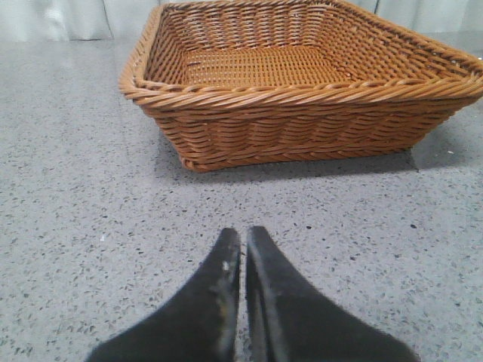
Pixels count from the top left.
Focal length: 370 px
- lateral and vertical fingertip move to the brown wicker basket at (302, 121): Right 1.5 inches, up 0.7 inches
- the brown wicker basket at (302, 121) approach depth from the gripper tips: 4.8 inches
